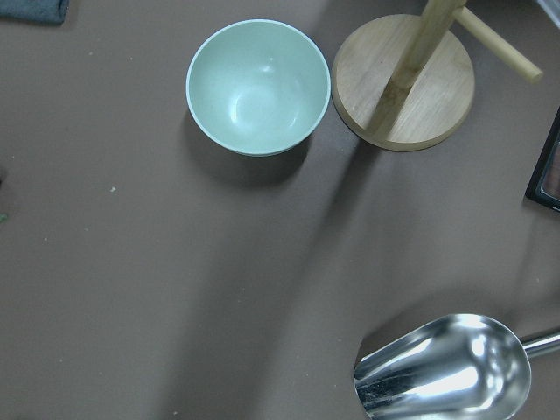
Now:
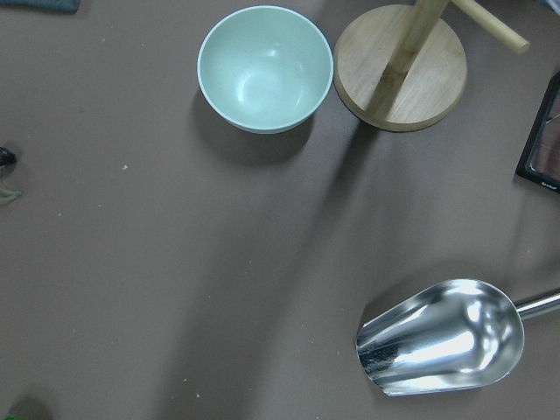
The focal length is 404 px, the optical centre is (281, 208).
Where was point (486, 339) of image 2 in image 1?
[490, 376]
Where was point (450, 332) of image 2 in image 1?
[453, 368]
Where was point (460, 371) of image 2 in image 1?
[463, 409]
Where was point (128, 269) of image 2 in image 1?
[116, 296]
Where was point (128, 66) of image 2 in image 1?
[116, 82]
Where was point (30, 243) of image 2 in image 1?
[15, 269]
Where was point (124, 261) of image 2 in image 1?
[112, 288]
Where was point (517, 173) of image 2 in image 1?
[527, 196]
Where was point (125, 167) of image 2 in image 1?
[113, 189]
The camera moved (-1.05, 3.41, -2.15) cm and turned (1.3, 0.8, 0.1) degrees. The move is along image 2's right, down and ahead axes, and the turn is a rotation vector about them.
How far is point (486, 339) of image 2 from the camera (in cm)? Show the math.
Match in image 1: (490, 376)
Lens distortion: small
Corrected for the turn = (490, 376) rotated by (-1.3, -0.8, -0.1) degrees = (485, 385)
Disparity in y = 385 − 339 = 46 px
Pixels from centre = 385 − 208 = 177 px
Depth = (focal length × move down − pixels from centre × move ahead) ÷ disparity = (404 × 3.41 − 177 × (-2.15)) ÷ 46 = (1377.64 − (-380.55)) ÷ 46 = 1758.19 ÷ 46 = 38.2 cm
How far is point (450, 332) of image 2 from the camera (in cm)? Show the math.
Match in image 1: (453, 368)
Lens distortion: small
Corrected for the turn = (453, 368) rotated by (-1.3, -0.8, -0.1) degrees = (448, 377)
Disparity in y = 377 − 332 = 45 px
Pixels from centre = 377 − 208 = 169 px
Depth = (focal length × move down − pixels from centre × move ahead) ÷ disparity = (404 × 3.41 − 169 × (-2.15)) ÷ 45 = (1377.64 − (-363.35)) ÷ 45 = 1740.99 ÷ 45 = 38.7 cm
